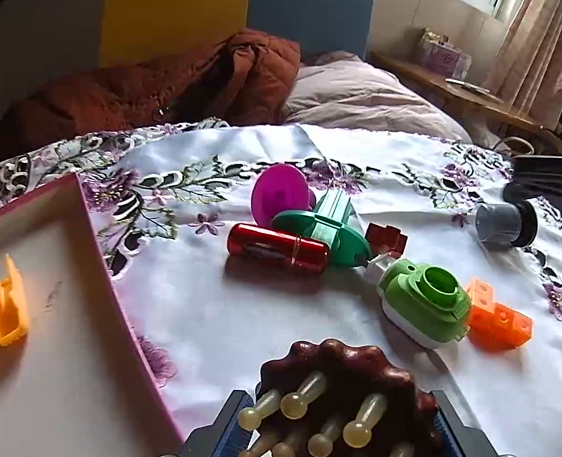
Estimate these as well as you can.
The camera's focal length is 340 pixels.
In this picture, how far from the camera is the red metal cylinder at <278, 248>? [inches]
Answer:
Somewhere near 9.3in.
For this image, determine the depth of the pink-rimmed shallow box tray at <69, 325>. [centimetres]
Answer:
Somewhere near 18.4cm.
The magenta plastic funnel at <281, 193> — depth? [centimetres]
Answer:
Around 27.0cm.
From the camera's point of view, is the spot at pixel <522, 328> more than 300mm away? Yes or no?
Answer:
no
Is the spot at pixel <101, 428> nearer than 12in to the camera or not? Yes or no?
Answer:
yes
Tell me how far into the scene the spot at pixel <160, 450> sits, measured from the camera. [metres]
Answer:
Roughly 0.134m.
